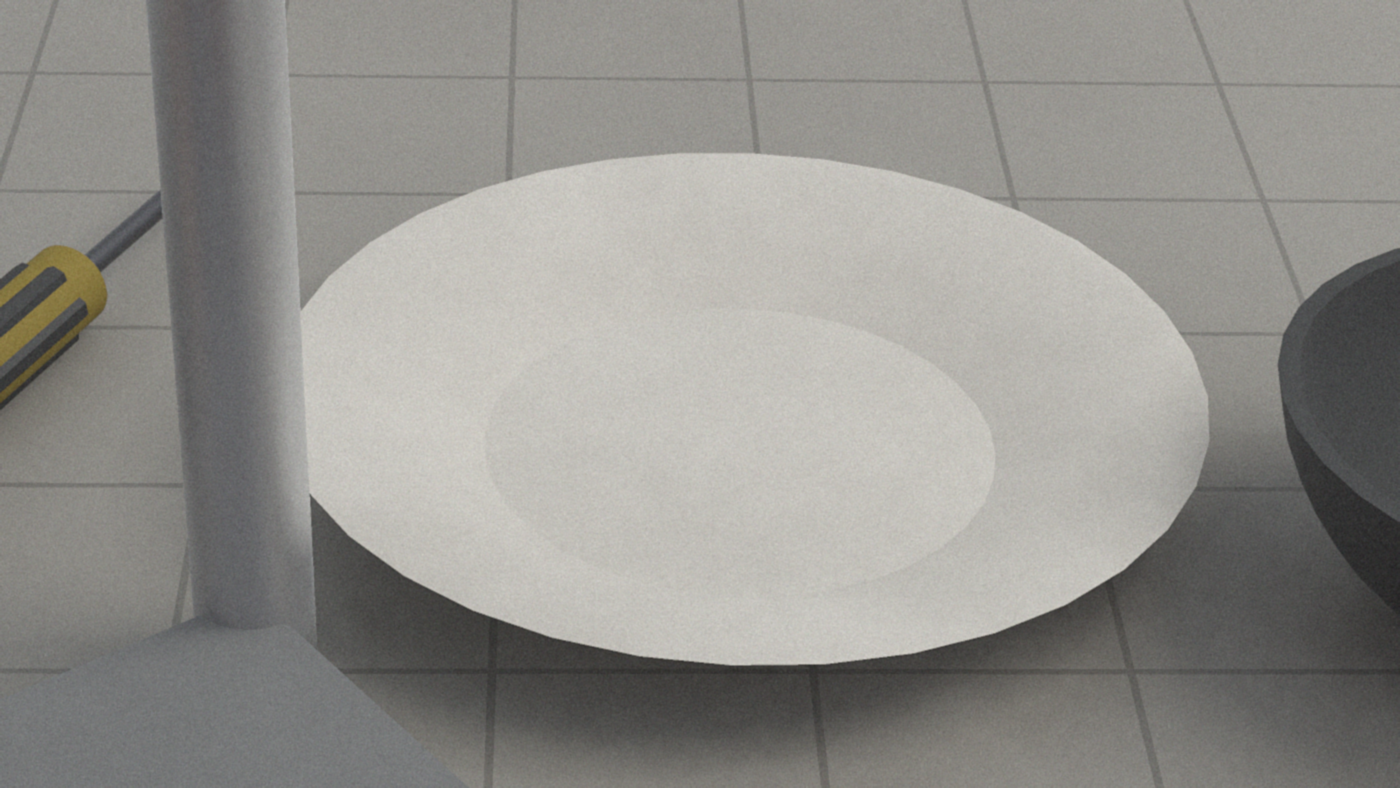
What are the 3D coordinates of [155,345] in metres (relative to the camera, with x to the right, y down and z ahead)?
(-0.089, -0.008, 0.498)

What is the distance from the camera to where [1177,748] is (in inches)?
16.50

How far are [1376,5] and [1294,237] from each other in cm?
10.1

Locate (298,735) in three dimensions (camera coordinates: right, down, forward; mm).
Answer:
(-53, 45, 398)

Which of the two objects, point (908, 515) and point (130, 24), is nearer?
point (908, 515)

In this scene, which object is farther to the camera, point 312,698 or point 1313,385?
point 1313,385

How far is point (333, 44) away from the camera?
1.938 feet

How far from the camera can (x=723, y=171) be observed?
0.521 meters

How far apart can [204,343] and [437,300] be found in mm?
101

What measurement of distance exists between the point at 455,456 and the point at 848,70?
0.525ft

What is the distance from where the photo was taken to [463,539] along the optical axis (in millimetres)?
435

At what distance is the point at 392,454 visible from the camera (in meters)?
0.453

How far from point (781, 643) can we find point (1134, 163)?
18.1 centimetres

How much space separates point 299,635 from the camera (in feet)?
1.363

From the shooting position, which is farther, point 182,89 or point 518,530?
point 518,530

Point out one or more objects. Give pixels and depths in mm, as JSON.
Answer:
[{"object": "plate", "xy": [746, 409], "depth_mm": 480}]

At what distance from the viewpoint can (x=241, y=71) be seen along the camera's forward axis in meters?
0.370

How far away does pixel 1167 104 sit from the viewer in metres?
0.580
